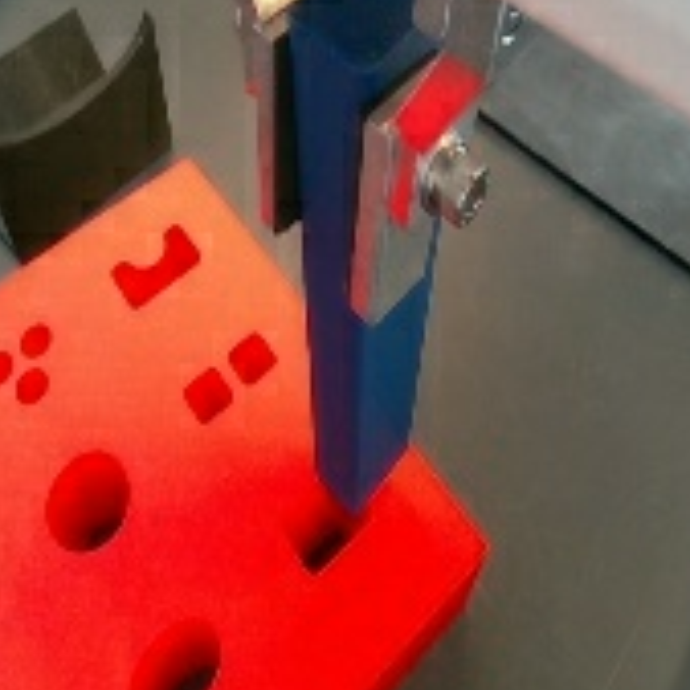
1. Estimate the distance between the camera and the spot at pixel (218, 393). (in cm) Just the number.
29.9
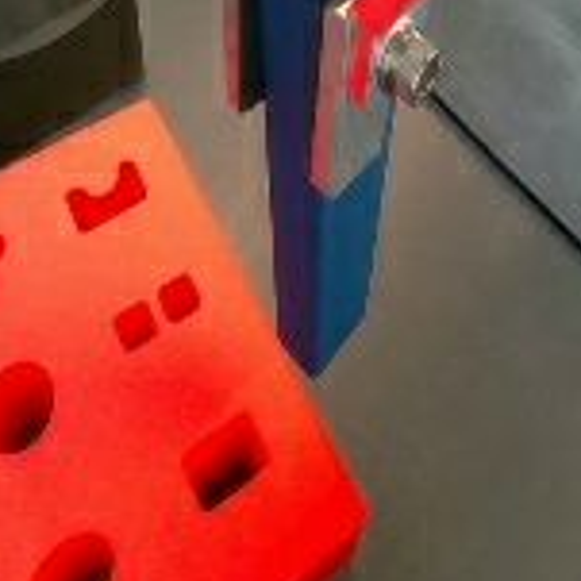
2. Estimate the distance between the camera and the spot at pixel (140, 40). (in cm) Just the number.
42.9
